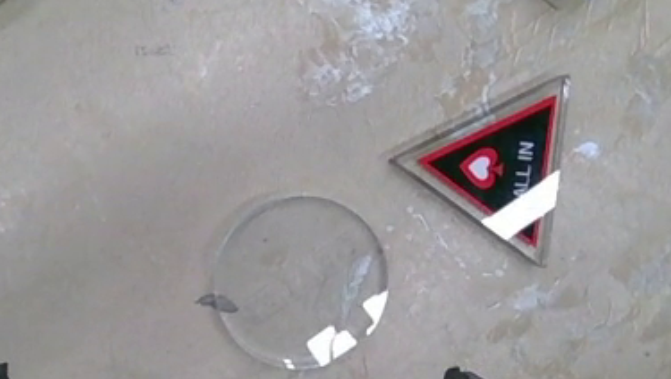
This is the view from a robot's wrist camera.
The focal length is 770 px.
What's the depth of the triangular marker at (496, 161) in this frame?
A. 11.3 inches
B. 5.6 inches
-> A
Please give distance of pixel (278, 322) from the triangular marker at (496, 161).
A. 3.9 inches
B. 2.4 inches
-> A
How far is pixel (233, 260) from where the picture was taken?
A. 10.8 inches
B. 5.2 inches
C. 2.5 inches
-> A
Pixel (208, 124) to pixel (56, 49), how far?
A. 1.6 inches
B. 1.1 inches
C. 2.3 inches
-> C
